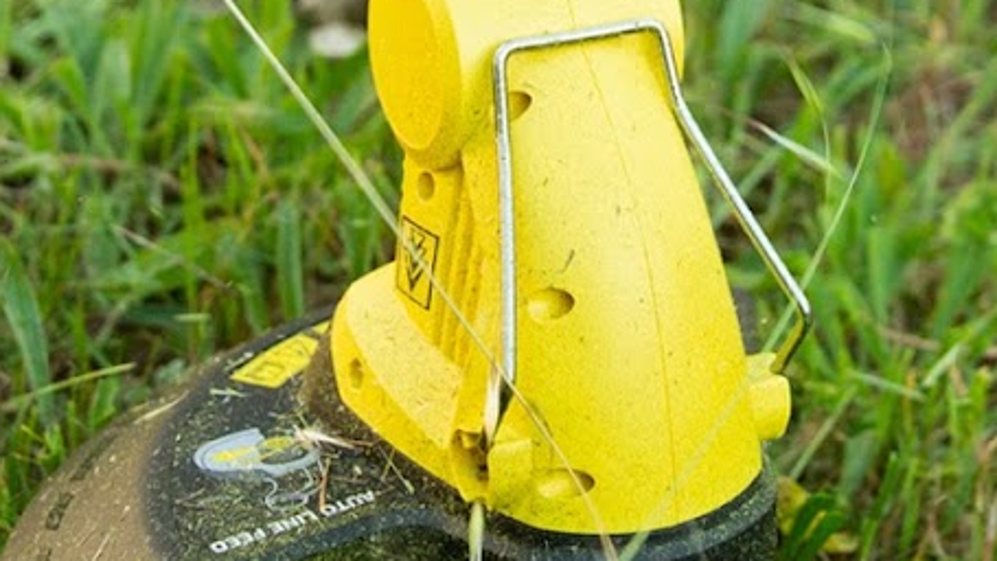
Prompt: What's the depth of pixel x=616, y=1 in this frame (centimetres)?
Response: 75.6 cm

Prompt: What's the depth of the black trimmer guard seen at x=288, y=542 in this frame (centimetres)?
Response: 75.7 cm

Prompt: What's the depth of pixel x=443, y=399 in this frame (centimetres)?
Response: 76.6 cm

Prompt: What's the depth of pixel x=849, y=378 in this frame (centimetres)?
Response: 93.9 cm

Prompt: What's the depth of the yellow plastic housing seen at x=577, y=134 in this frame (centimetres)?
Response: 74.1 cm

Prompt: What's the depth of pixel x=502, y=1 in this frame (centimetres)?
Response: 74.6 cm

